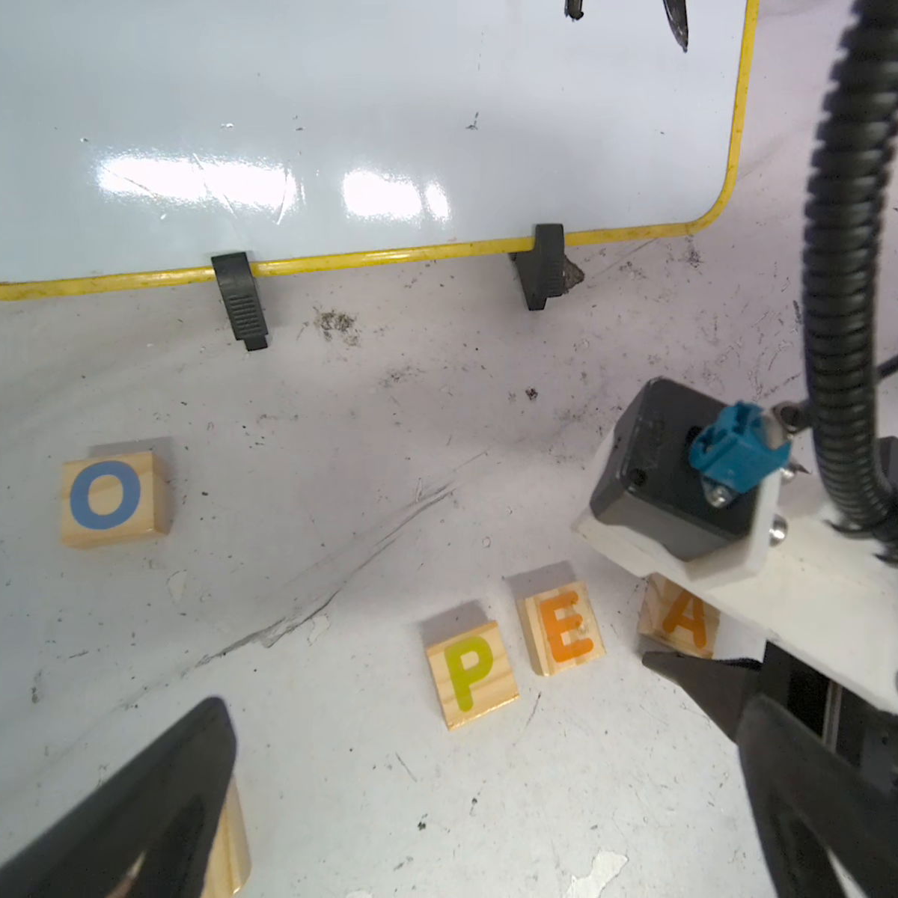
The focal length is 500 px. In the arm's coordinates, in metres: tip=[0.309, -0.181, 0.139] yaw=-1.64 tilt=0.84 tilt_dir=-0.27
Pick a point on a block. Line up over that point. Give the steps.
Block: at (472, 675)
Where the gripper would land: (431, 684)
Offset right in the picture ≈ 0.016 m
Offset up in the picture ≈ 0.003 m
Picture right, in the arm's axes = (cos(yaw), sin(yaw)) = (cos(-1.64), sin(-1.64)) = (-0.069, -0.998)
Picture up, in the arm's axes = (-sin(yaw), cos(yaw)) = (0.998, -0.069)
Move = offset right · picture right + offset up · picture up = 0.016 · (-0.069, -0.998) + 0.003 · (0.998, -0.069) = (0.002, -0.016) m
Target = tip + move = (0.309, -0.181) + (0.002, -0.016) = (0.311, -0.197) m
Distance to move = √(0.002² + (-0.016)²) = 0.016 m
Lined up to begin with (within 0.02 m)? 0.016 < 0.02, so yes
